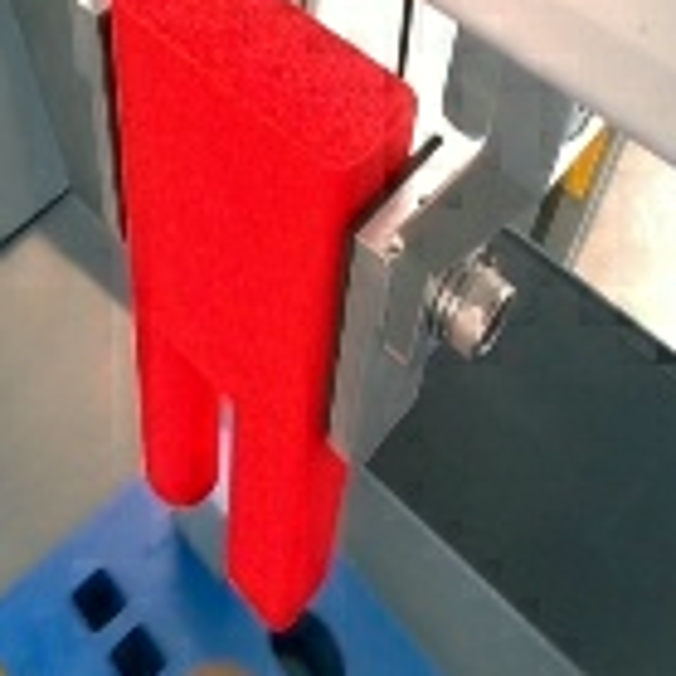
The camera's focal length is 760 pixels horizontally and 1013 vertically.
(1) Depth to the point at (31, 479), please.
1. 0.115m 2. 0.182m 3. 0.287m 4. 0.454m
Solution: 4.
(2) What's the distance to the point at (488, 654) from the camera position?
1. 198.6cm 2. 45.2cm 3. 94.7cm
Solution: 2.
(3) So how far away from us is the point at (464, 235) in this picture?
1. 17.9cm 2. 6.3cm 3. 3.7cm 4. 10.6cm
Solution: 4.
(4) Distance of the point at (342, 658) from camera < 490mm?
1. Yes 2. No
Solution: 1.
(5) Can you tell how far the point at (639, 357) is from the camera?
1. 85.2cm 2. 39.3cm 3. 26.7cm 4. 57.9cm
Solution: 2.
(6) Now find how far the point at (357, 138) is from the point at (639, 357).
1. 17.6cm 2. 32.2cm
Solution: 2.
